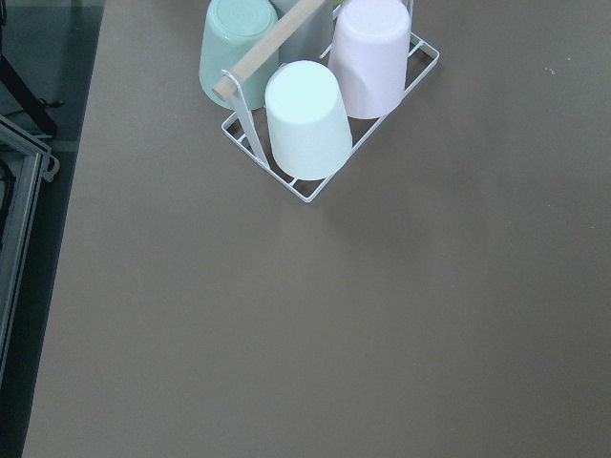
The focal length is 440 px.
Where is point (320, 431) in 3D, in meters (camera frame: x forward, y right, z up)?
(0.432, 0.014, -0.195)

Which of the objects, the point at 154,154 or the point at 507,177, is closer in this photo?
the point at 507,177

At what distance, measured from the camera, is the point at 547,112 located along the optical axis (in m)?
0.489

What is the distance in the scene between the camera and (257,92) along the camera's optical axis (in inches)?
15.39

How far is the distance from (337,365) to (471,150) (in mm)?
271

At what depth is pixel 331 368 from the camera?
1.456 ft

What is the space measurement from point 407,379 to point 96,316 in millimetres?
327

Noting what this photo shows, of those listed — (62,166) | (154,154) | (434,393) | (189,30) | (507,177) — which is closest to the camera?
(434,393)

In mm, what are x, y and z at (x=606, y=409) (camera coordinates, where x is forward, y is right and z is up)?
(420, 286, -170)

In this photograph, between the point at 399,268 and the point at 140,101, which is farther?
the point at 140,101

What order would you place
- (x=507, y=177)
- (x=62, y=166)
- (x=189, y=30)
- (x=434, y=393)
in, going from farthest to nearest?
(x=62, y=166) → (x=189, y=30) → (x=507, y=177) → (x=434, y=393)

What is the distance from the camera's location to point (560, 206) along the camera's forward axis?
18.31 inches

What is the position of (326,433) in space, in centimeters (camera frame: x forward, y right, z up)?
(43.1, 1.9, -19.6)

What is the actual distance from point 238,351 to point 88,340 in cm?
15.9

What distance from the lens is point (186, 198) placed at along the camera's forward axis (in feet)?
1.616

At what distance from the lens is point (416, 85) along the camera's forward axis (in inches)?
19.92

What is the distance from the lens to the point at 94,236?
1.604 ft

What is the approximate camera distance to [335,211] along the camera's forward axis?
479 millimetres

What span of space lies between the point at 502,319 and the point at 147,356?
362 millimetres

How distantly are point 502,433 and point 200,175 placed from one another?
40.6cm

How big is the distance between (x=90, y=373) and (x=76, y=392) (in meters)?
0.022

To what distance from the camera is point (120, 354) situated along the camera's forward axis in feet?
1.506

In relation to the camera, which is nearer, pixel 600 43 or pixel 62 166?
pixel 600 43
